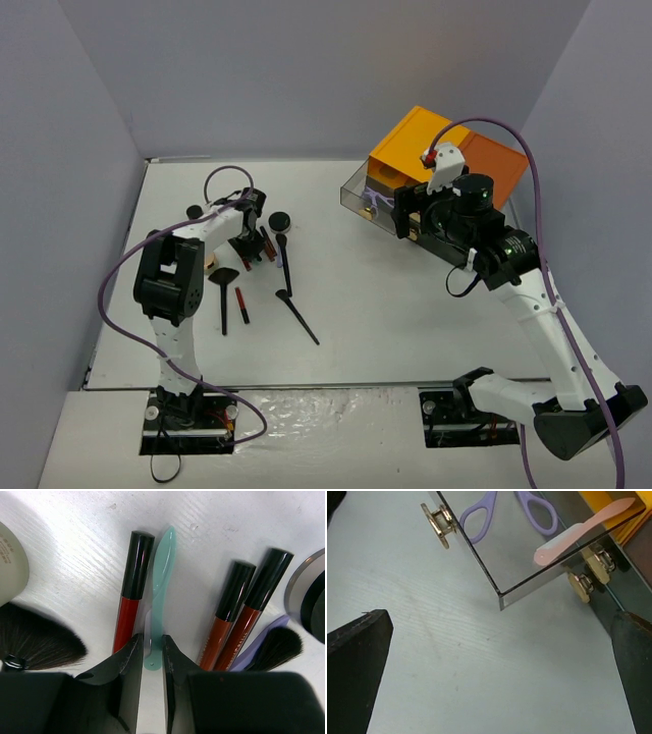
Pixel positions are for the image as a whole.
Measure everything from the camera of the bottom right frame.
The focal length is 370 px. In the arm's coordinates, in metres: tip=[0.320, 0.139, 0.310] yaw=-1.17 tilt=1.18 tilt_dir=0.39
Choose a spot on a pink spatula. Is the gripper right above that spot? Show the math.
Pink spatula: at (579, 532)
Spot straight below the gripper: (497, 666)
Error right in the picture ≈ 0.069 m
Error up in the picture ≈ 0.099 m
Picture right, in the arm's axes = (cos(yaw), sin(yaw)) = (cos(-1.17), sin(-1.17)) = (0.390, -0.921)
Picture up, in the arm's axes = (-sin(yaw), cos(yaw)) = (0.921, 0.390)
Move = error right × picture right + error up × picture up = 0.069 × (0.390, -0.921) + 0.099 × (0.921, 0.390) = (0.118, -0.025) m
Goal = tip + move = (0.320, 0.139) + (0.118, -0.025) = (0.438, 0.114) m
Length of the move = √(0.118² + (-0.025)²) = 0.121 m
Lined up (within 0.02 m)? 0.121 ≥ 0.02, so no
